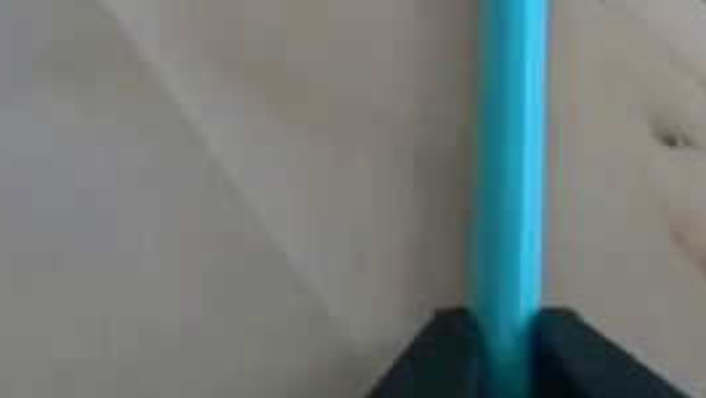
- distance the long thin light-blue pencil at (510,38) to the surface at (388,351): 4.1 cm
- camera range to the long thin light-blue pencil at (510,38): 10.5 cm
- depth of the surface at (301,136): 10.9 cm
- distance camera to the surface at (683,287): 10.3 cm
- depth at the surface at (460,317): 10.0 cm
